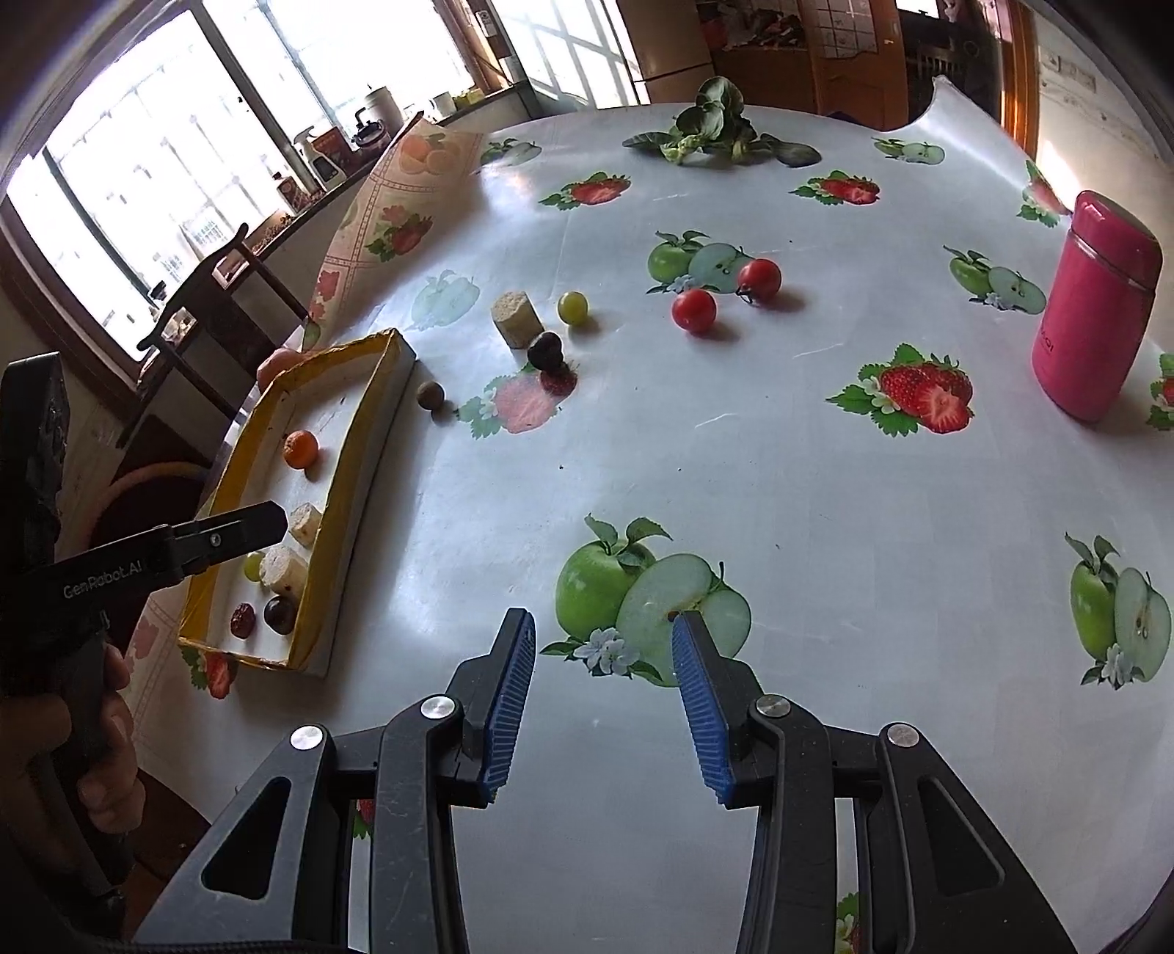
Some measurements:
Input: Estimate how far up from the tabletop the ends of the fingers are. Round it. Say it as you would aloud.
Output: six centimetres
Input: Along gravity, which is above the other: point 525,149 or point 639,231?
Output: point 525,149
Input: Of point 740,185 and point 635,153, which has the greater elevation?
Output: point 635,153
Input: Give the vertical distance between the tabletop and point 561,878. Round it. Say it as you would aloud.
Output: zero centimetres
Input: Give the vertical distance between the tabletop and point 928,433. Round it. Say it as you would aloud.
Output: zero centimetres
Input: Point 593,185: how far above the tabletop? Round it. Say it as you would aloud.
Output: five centimetres
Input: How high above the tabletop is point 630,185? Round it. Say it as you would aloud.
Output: four centimetres
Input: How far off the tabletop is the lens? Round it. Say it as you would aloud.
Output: nineteen centimetres
